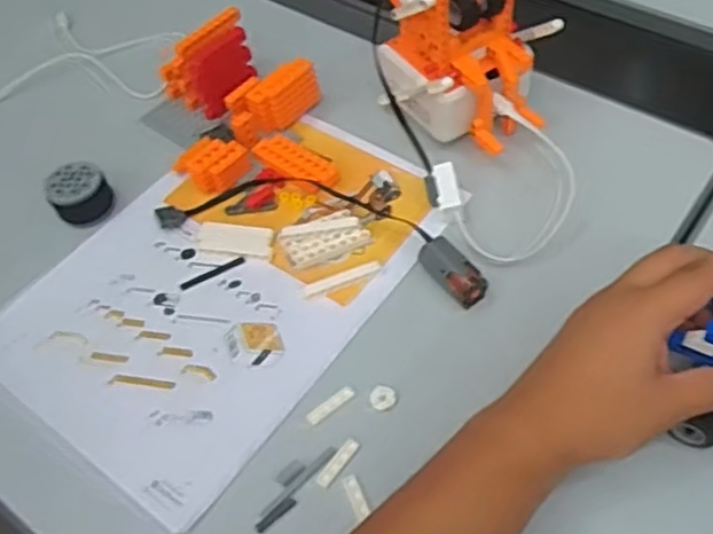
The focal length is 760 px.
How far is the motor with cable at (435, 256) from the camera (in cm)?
53.9
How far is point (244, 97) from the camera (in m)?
0.584
